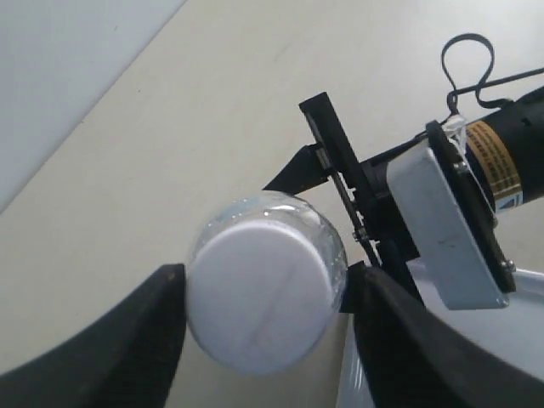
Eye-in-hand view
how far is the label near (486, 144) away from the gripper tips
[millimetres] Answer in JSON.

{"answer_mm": 165}

